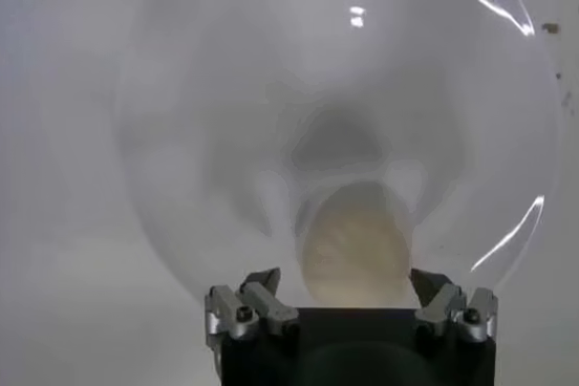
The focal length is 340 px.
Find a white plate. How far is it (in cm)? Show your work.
Pixel: (429, 73)
Edges: (121, 152), (557, 152)
Apparent size = 557 − 121 = 436 px
True size ≈ 33.3 cm
Distance from the camera = focal length × true size ÷ apparent size = 340 × 33.3 ÷ 436 = 26.0 cm
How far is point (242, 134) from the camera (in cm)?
25.3
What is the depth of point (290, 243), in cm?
27.4
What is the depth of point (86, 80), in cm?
24.5
